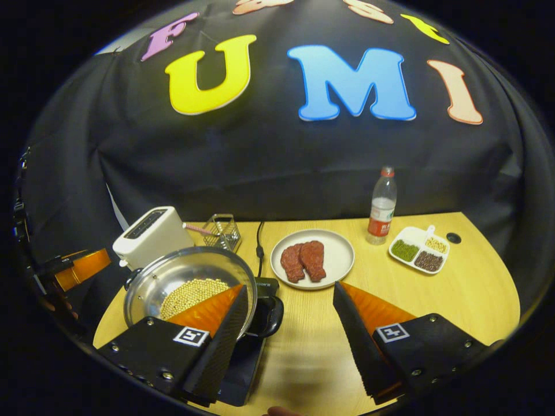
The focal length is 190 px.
Question: Looking at this photo, would you say the surface at (358, 179) is nearer to the camera than the surface at (172, 170)?
[a] Yes
[b] No
Answer: [a]

Question: Determine whether the surface at (365, 250) or the surface at (342, 230) is closer to the camera.
[a] the surface at (342, 230)
[b] the surface at (365, 250)
Answer: [b]

Question: Say the depth of the surface at (379, 103).
[a] 93 mm
[b] 373 mm
[c] 235 mm
[d] 148 mm
Answer: [b]

Question: What depth would a depth sensor at the camera report for the surface at (263, 196)?
[a] 308 mm
[b] 616 mm
Answer: [b]

Question: depth of the surface at (384, 266)
[a] 227 mm
[b] 380 mm
Answer: [b]

Question: Distance from the surface at (342, 230) to the surface at (172, 170)?
[a] 933 mm
[b] 656 mm
Answer: [b]

